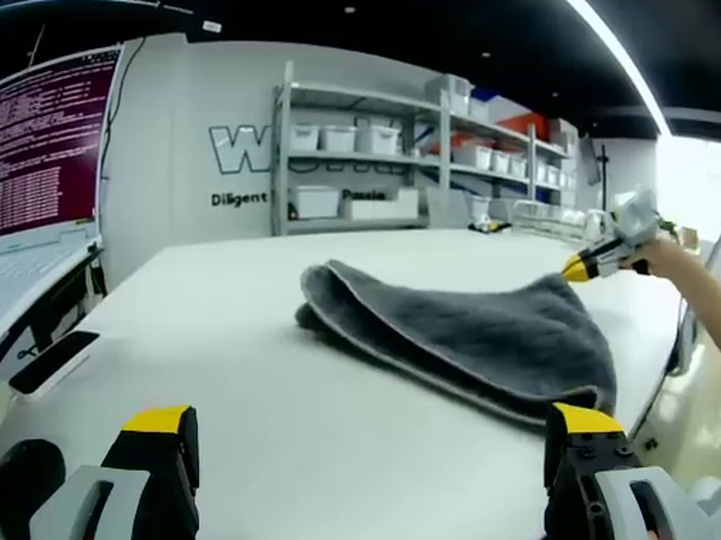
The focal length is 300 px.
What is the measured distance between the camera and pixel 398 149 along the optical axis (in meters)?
3.211

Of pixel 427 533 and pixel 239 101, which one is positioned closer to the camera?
pixel 427 533

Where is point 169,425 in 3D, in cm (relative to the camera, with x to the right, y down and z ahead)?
(-6.8, 5.4, 8.0)

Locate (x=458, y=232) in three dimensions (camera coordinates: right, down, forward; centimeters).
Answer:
(46.9, -18.3, 139.1)

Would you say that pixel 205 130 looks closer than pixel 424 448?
No

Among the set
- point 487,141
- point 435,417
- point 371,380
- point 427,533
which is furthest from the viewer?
point 487,141

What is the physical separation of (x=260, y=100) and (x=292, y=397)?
2.959 m

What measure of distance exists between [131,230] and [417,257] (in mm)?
2603

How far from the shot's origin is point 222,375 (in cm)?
25.4

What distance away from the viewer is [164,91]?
1.970 m

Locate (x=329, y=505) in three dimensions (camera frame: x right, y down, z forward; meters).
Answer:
(-0.019, 0.131, 0.131)

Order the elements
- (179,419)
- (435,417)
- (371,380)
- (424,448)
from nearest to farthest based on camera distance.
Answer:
(179,419) → (424,448) → (435,417) → (371,380)

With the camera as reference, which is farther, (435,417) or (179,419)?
(435,417)

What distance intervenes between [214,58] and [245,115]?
73.5cm

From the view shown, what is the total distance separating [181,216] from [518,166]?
3.804 metres

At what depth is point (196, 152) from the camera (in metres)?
2.308

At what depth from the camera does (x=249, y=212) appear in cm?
267.6

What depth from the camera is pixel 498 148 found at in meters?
3.813

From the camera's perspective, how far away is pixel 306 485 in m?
0.145

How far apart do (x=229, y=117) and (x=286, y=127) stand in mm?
810

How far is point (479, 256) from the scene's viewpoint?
32.19 inches

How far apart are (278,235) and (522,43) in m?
3.487

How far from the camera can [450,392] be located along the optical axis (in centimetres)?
23.6
